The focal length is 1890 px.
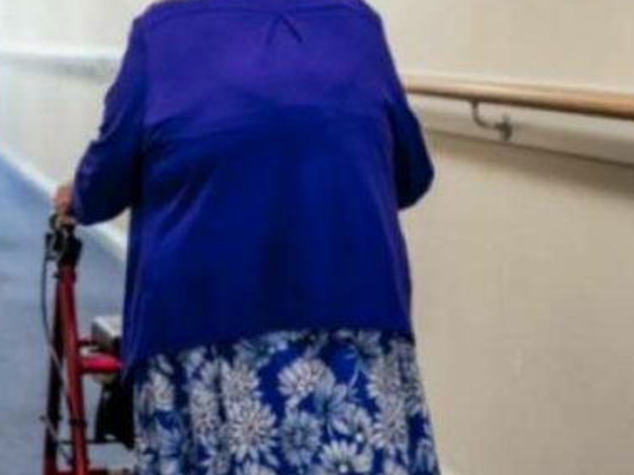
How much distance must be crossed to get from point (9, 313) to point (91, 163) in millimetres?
4937

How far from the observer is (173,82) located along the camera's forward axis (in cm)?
298

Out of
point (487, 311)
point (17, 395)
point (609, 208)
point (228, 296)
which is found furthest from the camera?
point (17, 395)

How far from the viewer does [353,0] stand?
3.06 meters

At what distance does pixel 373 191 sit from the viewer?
2.98 meters

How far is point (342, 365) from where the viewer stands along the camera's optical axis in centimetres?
297

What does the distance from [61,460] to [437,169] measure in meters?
1.26

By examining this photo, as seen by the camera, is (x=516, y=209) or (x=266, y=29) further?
(x=516, y=209)

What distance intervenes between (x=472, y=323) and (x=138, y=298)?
1540mm

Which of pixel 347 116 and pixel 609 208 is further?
pixel 609 208

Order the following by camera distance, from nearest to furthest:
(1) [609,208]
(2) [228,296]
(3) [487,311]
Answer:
(2) [228,296] < (1) [609,208] < (3) [487,311]

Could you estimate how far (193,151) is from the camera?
2.95m

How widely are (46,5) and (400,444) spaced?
1094 centimetres

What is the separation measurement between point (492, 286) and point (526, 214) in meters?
0.27

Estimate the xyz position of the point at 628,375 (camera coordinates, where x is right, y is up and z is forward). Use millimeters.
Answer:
(570, -254, 3530)

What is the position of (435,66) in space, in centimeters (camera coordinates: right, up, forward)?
(29, 42, 462)

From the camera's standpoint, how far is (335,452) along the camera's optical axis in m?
2.95

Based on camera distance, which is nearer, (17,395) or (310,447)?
(310,447)

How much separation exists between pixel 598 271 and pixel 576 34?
47 cm

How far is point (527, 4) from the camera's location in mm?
4004

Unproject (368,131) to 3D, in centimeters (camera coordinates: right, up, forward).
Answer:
(8, 17, 299)

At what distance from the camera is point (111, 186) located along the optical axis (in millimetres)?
3085

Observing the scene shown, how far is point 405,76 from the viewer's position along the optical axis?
4783 mm
